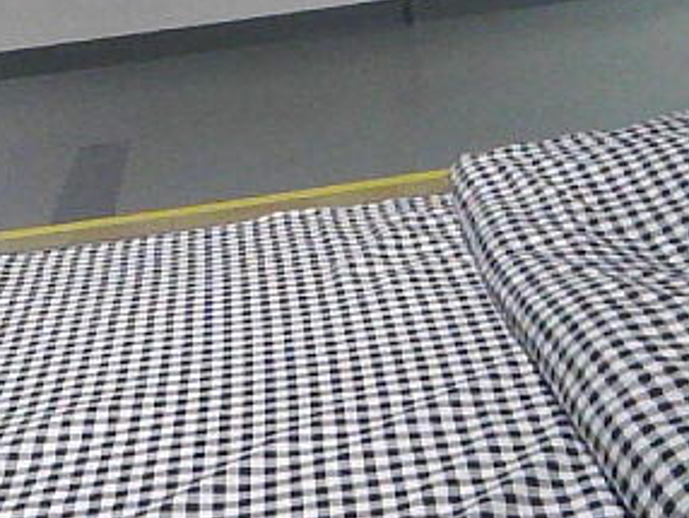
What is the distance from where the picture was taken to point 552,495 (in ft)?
2.88

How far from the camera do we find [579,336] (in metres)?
1.01

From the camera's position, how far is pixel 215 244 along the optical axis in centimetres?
146.9

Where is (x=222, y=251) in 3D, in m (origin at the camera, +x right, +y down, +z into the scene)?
(-0.146, -0.008, 1.437)

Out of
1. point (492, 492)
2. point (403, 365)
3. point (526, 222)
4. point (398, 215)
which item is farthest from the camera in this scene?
point (398, 215)

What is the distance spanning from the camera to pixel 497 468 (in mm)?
927

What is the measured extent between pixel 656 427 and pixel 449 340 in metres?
0.32

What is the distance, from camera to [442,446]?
3.174ft

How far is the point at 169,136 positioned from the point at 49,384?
2.67 meters

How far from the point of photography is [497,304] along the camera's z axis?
46.81 inches

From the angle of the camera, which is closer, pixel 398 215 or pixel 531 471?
pixel 531 471

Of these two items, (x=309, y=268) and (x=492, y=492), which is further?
(x=309, y=268)

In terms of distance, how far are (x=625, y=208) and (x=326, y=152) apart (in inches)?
87.32

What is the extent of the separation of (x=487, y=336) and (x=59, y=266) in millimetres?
598

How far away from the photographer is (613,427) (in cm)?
88.6

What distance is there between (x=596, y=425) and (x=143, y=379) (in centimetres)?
45.9

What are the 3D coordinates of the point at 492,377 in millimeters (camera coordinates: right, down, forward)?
(133, 106, 1059)

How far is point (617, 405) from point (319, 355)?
0.34 metres

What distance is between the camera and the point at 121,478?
0.99 meters

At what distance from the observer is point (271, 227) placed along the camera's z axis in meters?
1.50

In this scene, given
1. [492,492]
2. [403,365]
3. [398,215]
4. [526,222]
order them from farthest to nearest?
[398,215] → [526,222] → [403,365] → [492,492]

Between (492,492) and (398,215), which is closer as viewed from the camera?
(492,492)

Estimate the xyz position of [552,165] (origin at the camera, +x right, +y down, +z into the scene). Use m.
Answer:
(0.241, -0.108, 1.377)
